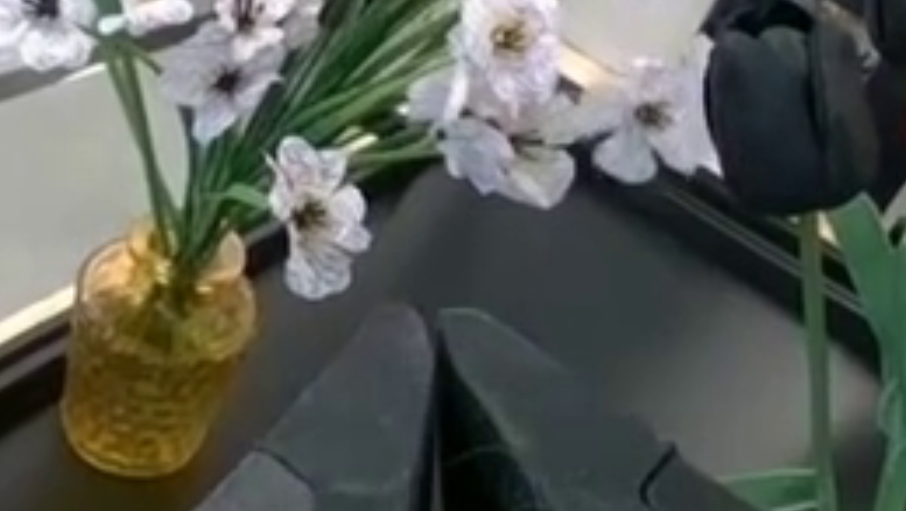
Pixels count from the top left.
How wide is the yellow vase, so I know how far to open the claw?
6.4 cm
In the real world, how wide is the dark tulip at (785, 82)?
3.1 cm
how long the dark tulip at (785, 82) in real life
4.5 cm
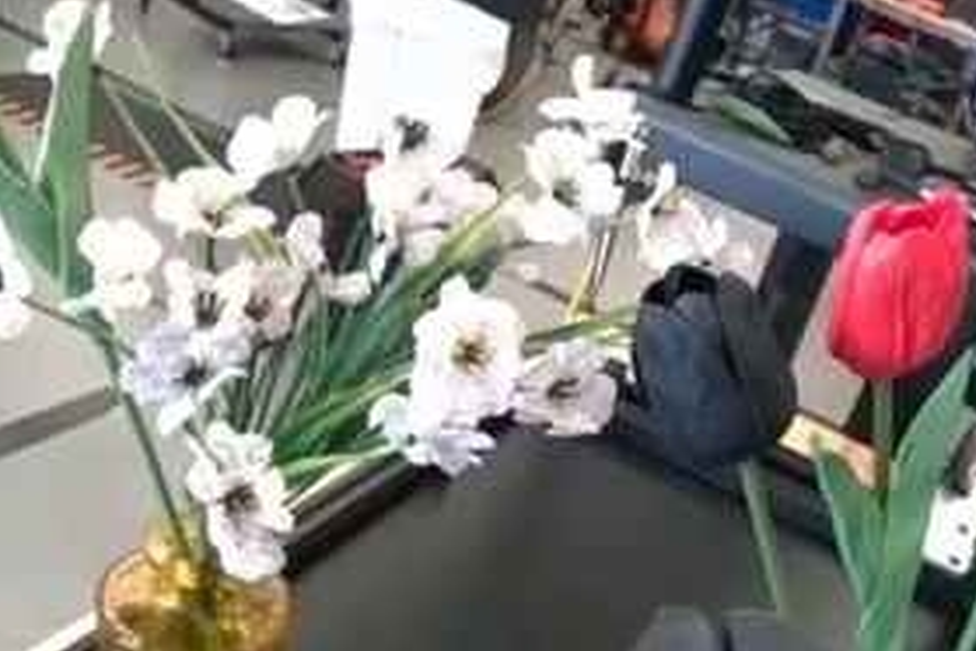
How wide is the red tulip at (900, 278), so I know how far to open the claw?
3.1 cm
